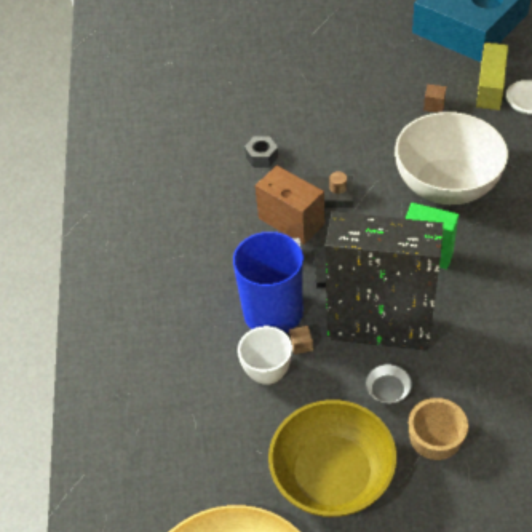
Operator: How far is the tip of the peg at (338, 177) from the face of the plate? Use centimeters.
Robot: 1.8 centimeters
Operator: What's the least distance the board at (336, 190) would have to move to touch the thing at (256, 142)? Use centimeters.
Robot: 5.6 centimeters
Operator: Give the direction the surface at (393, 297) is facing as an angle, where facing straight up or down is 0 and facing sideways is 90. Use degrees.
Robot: 90 degrees
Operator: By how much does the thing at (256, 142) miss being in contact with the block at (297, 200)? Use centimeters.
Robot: 6.0 centimeters
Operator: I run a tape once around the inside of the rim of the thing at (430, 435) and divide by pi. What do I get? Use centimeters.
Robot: 5.3 centimeters
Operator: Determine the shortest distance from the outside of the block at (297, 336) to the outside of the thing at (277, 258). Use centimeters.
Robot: 1.0 centimeters
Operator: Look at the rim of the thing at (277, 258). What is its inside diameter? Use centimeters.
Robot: 7.3 centimeters
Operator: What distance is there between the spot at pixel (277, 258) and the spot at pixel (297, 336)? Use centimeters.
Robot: 9.6 centimeters
